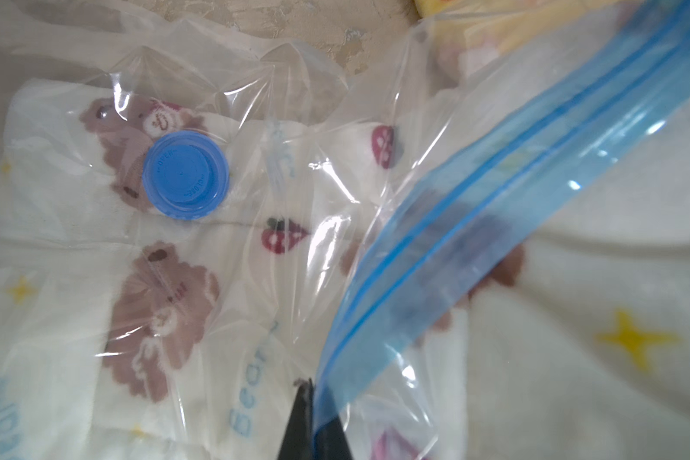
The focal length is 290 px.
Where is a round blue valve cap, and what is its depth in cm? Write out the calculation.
Location: (186, 166)
Edge pixels: (185, 130), (185, 219)
Apparent size = 219 - 130 = 89 px
True size ≈ 6.2 cm
Distance from the camera = focal length · true size / apparent size = 290 · 6.2 / 89 = 20.2 cm
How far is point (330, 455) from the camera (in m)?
0.067
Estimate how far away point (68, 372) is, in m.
0.168
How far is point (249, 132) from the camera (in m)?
0.233
